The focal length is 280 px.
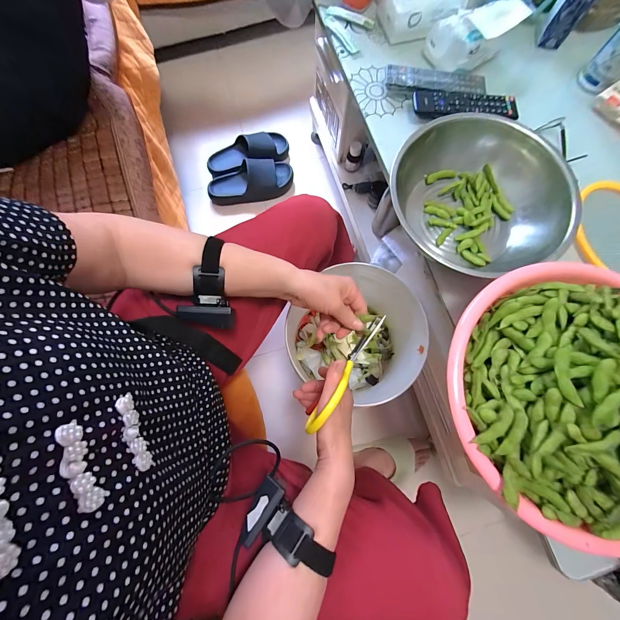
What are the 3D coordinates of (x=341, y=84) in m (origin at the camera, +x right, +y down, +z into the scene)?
(0.073, -0.534, 0.667)

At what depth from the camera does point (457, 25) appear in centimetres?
49.4

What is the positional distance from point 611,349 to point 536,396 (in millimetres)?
82

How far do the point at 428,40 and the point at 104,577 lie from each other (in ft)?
2.839

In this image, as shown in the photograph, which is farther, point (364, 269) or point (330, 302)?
point (364, 269)

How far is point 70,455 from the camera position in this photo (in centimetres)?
16.7

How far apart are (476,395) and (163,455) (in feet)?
1.099

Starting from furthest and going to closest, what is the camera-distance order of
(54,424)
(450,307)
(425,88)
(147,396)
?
1. (425,88)
2. (450,307)
3. (147,396)
4. (54,424)

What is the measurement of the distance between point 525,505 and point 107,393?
0.416 meters

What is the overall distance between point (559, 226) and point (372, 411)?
613 mm

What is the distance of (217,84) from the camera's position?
106.5 centimetres

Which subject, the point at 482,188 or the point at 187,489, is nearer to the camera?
the point at 187,489

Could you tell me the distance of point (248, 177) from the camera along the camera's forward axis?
90.7 centimetres

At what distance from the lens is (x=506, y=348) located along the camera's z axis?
0.343 metres

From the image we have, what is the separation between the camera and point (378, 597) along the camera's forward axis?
29.9 centimetres

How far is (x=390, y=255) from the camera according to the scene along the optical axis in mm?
717

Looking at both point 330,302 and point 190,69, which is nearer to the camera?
point 330,302

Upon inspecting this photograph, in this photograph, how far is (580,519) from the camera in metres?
0.296

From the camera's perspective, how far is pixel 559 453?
0.285m

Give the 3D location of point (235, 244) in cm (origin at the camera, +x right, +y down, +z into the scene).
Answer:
(-9.5, -8.3, 35.8)

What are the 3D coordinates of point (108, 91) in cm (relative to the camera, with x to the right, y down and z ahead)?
(-38.4, -41.7, 53.7)

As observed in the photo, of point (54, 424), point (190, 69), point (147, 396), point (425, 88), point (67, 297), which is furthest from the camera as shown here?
point (190, 69)

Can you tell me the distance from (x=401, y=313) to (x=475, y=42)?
0.514 metres
